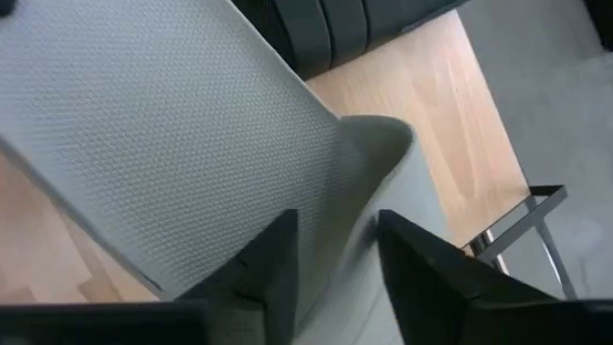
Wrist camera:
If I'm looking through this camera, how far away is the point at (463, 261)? It's 7.2 cm away.
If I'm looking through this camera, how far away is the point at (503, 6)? It's 181.9 cm away.
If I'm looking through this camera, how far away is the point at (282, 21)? It's 20.4 cm away.
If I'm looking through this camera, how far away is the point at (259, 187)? It's 12.2 cm away.
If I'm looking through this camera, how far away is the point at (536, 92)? It's 186.4 cm away.
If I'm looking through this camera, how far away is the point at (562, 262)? It's 182.7 cm away.
